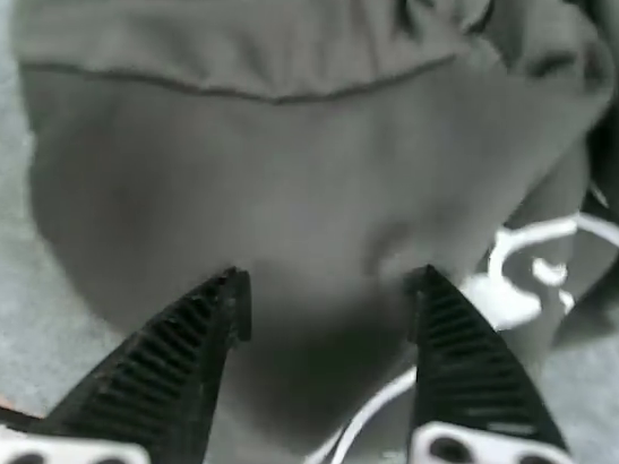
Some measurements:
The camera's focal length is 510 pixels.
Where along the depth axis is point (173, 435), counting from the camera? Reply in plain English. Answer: The range from the camera to point (173, 435) is 3.3 inches.
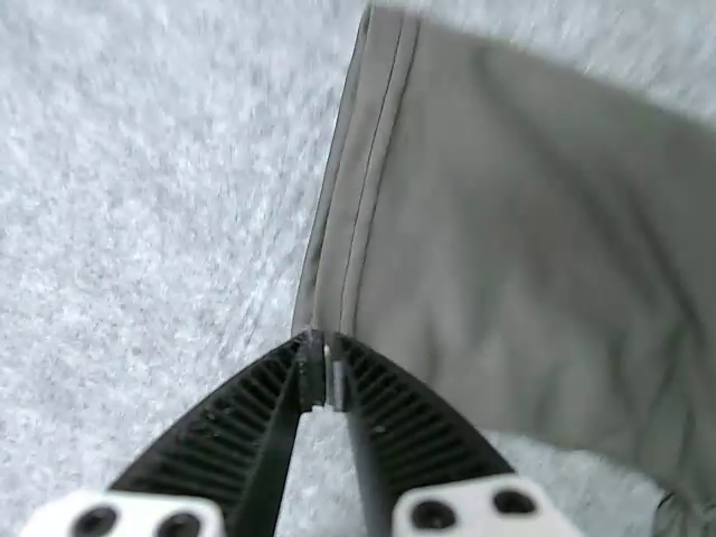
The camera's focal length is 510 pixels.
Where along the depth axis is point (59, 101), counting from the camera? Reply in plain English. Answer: The range from the camera to point (59, 101) is 8.0 inches.
